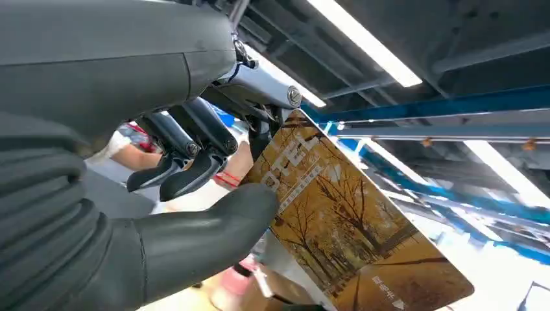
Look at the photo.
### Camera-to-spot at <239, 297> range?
90 centimeters

